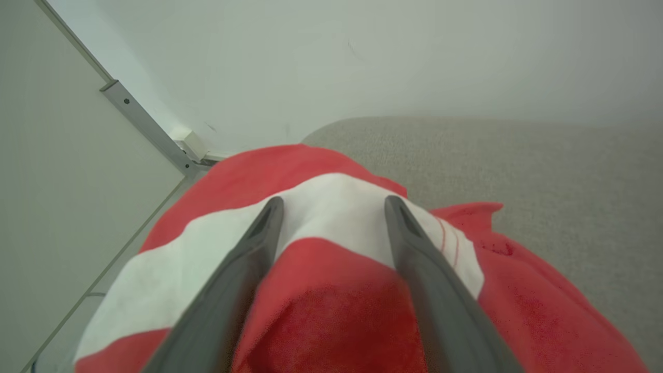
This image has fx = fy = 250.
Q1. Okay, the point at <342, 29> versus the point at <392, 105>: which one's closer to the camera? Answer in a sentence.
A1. Weighing the point at <342, 29> against the point at <392, 105> for camera distance, the nearer is the point at <342, 29>.

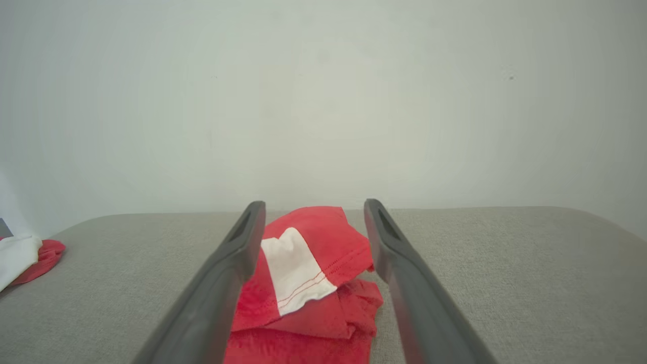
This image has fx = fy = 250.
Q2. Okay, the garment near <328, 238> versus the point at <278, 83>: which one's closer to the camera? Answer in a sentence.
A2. Weighing the garment near <328, 238> against the point at <278, 83> for camera distance, the nearer is the garment near <328, 238>.

